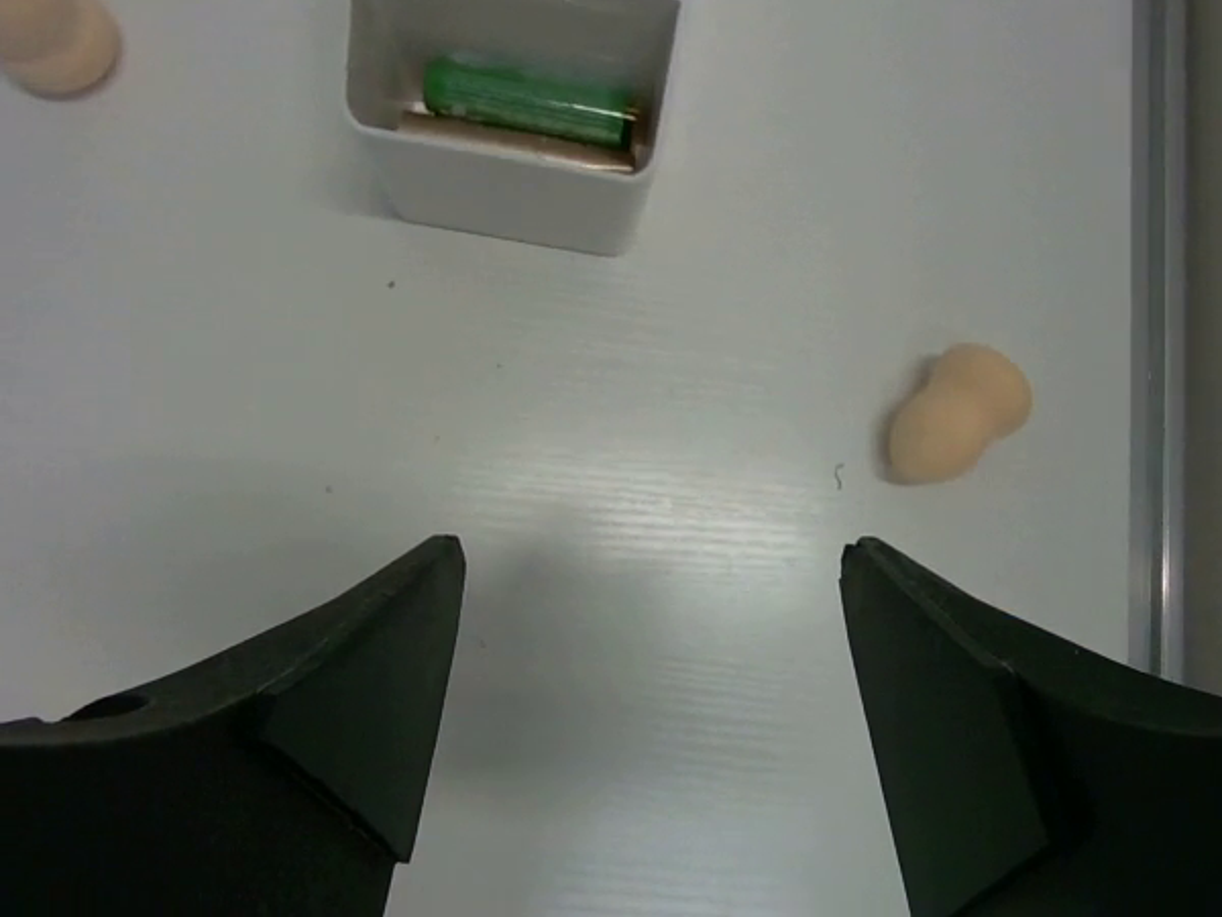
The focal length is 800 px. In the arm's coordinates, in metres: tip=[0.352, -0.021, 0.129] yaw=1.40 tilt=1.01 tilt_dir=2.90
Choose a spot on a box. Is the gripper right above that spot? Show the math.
Box: pixel (510, 192)
Going straight down, the gripper lands at: (610, 558)
Error right in the image ≈ -0.036 m
Error up in the image ≈ 0.118 m
Image right, in the arm's axes = (cos(yaw), sin(yaw)) = (cos(1.40), sin(1.40)) = (0.170, 0.985)
Image up, in the arm's axes = (-sin(yaw), cos(yaw)) = (-0.985, 0.170)
Move = error right × image right + error up × image up = -0.036 × (0.170, 0.985) + 0.118 × (-0.985, 0.170) = (-0.122, -0.015) m
New position = tip + move = (0.352, -0.021) + (-0.122, -0.015) = (0.230, -0.036) m
Length of the move = √((-0.122)² + (-0.015)²) = 0.123 m
Lined up (within 0.02 m)? 0.123 ≥ 0.02, so no
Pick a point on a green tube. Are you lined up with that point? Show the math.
Green tube: pixel (536, 102)
Going straight down, the gripper lands at: (610, 558)
Error right in the image ≈ -0.027 m
Error up in the image ≈ 0.152 m
Image right, in the arm's axes = (cos(yaw), sin(yaw)) = (cos(1.40), sin(1.40)) = (0.170, 0.985)
Image up, in the arm's axes = (-sin(yaw), cos(yaw)) = (-0.985, 0.170)
Move = error right × image right + error up × image up = -0.027 × (0.170, 0.985) + 0.152 × (-0.985, 0.170) = (-0.154, -0.001) m
New position = tip + move = (0.352, -0.021) + (-0.154, -0.001) = (0.198, -0.022) m
Length of the move = √((-0.154)² + (-0.001)²) = 0.154 m
Lined up (within 0.02 m)? 0.154 ≥ 0.02, so no
